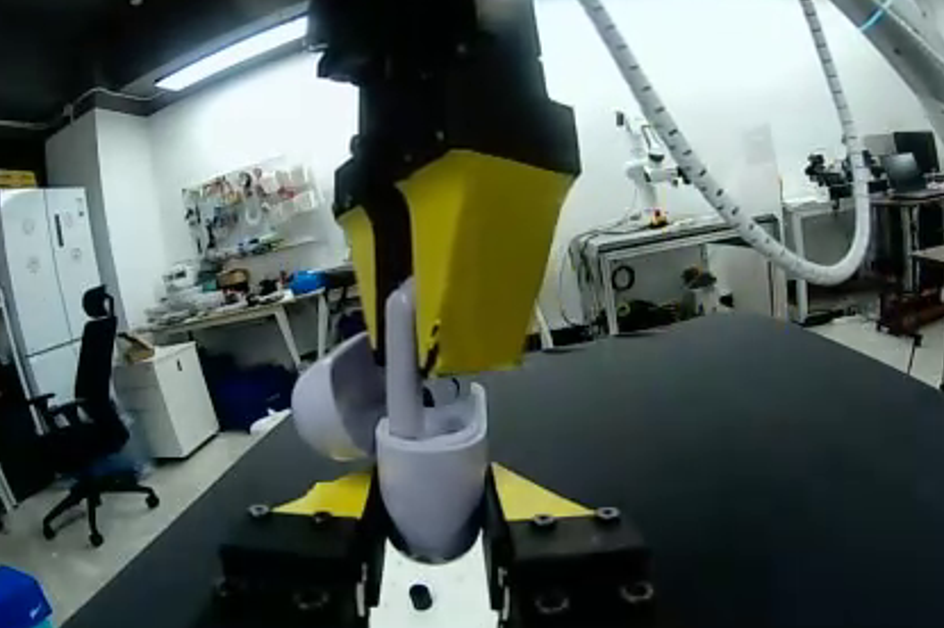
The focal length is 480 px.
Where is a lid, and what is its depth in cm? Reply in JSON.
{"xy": [326, 397], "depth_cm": 10.9}
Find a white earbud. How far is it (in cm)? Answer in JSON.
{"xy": [406, 362], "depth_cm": 9.3}
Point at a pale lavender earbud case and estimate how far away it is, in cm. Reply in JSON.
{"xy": [431, 488], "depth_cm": 9.4}
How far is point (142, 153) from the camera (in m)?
3.30
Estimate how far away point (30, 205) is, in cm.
225.5
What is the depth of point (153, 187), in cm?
340.8
